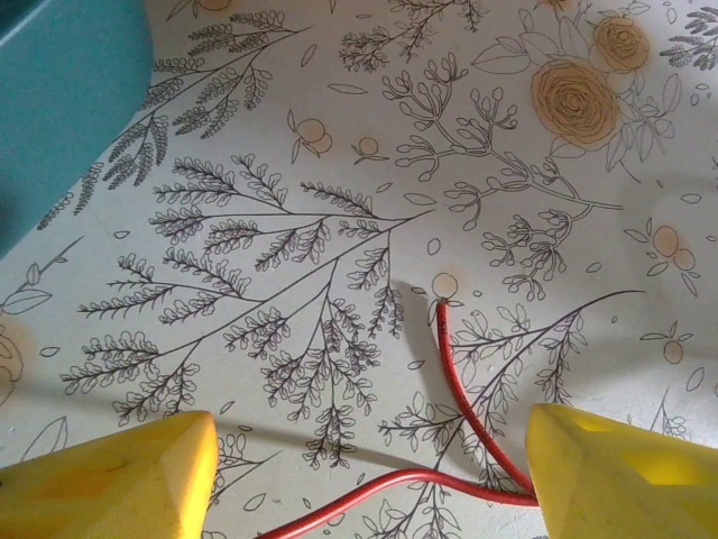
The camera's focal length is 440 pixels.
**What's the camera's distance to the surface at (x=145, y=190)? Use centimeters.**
Approximately 13.5 cm.

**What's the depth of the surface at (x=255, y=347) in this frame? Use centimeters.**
Approximately 13.1 cm.

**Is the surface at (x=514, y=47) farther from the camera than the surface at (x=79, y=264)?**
Yep.

